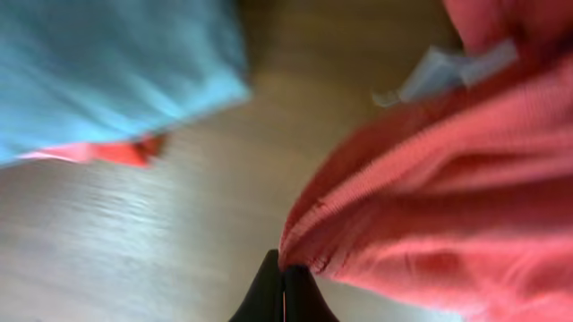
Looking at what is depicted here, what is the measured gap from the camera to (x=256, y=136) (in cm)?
19.5

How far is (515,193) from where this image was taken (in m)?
0.170

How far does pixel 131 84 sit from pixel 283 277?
11.8cm

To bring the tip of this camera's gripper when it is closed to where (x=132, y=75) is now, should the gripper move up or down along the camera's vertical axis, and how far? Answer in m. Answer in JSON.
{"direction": "up", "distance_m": 0.075}

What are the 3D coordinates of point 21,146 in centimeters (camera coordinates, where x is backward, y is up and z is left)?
(-13.4, 0.7, 12.5)

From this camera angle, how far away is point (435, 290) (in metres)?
0.195

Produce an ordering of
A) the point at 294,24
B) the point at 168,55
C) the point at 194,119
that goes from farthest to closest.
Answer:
1. the point at 194,119
2. the point at 294,24
3. the point at 168,55

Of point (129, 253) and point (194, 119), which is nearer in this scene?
point (194, 119)

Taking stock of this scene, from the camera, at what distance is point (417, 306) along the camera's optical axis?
217mm

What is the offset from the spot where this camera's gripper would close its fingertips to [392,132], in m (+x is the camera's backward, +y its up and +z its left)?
(-0.075, 0.051, -0.063)

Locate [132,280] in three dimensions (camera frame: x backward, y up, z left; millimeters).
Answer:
(-257, -106, 139)

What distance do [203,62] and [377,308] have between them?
8.47 inches

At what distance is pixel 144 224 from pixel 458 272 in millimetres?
234

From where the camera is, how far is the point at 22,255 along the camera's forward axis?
0.269m

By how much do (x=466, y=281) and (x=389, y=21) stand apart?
0.172 meters

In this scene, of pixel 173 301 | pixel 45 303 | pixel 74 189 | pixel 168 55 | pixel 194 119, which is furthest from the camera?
pixel 45 303

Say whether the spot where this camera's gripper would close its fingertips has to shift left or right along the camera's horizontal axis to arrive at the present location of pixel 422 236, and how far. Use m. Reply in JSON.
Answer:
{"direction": "right", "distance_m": 0.085}

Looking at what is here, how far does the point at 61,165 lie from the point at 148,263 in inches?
4.16

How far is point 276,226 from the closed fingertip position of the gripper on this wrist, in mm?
121

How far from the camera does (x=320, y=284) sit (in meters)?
0.227

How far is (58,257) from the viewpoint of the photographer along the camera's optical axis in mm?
263

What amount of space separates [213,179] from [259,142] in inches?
1.79

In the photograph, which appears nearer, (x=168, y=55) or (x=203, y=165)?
(x=168, y=55)

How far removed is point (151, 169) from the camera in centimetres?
21.7

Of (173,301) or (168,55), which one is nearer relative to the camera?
(168,55)

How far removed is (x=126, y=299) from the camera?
0.873ft

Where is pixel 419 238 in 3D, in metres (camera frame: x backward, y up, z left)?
(-0.180, -0.048, -0.082)
